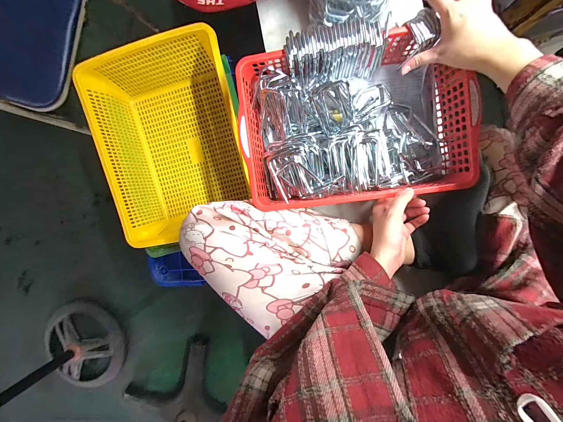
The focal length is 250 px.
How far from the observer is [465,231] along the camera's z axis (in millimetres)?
427

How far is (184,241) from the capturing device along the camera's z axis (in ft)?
1.319

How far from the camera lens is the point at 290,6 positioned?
479 millimetres

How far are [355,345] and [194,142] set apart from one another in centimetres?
55.9

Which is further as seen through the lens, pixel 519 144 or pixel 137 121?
pixel 137 121

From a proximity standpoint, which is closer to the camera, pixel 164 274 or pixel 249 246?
pixel 249 246

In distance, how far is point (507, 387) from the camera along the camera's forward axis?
0.613ft

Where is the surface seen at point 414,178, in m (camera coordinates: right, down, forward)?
(0.244, -0.059, 0.450)

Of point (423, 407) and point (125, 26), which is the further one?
point (125, 26)

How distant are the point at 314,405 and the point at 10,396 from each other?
1.384 m

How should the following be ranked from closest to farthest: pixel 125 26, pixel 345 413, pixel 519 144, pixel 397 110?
1. pixel 345 413
2. pixel 519 144
3. pixel 397 110
4. pixel 125 26

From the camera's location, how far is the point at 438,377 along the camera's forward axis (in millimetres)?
222

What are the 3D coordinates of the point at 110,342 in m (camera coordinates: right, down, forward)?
(-0.810, 0.623, 1.165)

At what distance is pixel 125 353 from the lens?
1202 millimetres

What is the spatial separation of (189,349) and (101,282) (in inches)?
22.77

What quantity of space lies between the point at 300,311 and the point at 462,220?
0.320 meters

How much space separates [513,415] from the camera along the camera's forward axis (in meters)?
0.173

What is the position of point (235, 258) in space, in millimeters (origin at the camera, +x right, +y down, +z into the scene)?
(-72, 73, 380)

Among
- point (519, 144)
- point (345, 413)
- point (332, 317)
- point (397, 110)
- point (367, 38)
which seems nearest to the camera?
point (345, 413)

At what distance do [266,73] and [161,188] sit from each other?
39.0cm

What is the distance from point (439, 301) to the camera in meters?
0.300

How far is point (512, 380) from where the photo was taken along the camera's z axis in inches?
7.33

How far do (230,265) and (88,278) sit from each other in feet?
4.087
